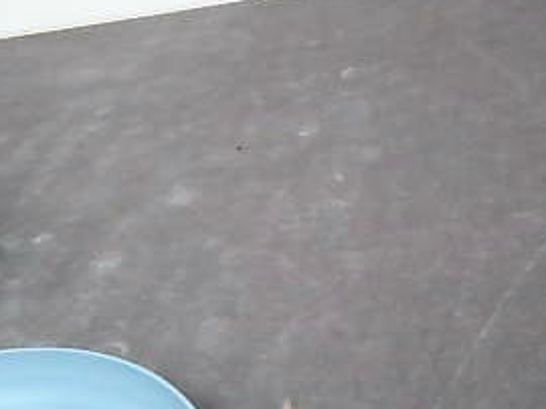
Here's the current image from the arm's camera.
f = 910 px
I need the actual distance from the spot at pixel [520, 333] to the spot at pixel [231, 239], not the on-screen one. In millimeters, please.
Straight line: 154 millimeters.
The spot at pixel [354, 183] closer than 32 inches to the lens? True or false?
true
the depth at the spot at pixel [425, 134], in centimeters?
Looks like 48.4 centimeters.
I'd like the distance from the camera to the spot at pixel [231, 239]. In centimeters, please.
About 43.2 centimeters from the camera.
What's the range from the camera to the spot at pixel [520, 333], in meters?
That's 0.328 meters.
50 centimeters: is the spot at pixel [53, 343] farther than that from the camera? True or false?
false
